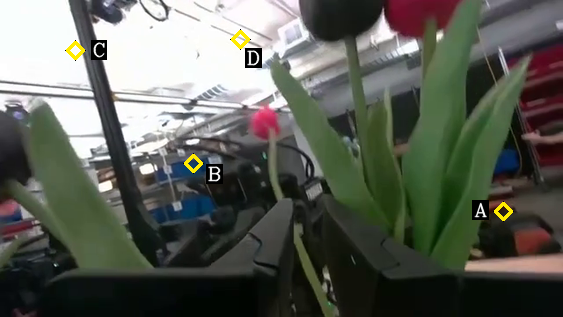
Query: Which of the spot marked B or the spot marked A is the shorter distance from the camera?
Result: spot marked A
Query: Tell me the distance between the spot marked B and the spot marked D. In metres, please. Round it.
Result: 1.8
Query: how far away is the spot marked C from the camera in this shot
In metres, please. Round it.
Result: 3.1
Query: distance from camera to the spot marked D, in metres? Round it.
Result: 4.0
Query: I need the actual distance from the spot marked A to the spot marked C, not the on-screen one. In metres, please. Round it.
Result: 4.1
